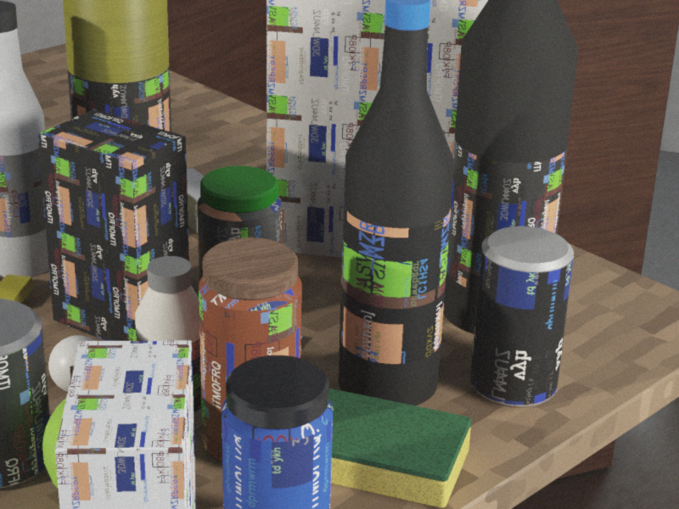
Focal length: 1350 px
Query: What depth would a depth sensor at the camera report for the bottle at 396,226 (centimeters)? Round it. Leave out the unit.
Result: 93
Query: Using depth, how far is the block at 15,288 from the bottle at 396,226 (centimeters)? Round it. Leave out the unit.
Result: 36
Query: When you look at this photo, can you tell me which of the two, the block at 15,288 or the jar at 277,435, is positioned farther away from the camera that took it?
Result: block
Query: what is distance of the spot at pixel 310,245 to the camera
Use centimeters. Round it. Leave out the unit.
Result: 121
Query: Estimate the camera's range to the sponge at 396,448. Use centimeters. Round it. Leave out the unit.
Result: 91
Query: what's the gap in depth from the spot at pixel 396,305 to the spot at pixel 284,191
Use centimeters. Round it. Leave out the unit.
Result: 23
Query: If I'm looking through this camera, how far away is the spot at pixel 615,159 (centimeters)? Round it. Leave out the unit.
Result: 196
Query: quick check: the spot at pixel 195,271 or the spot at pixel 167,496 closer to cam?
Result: spot at pixel 167,496
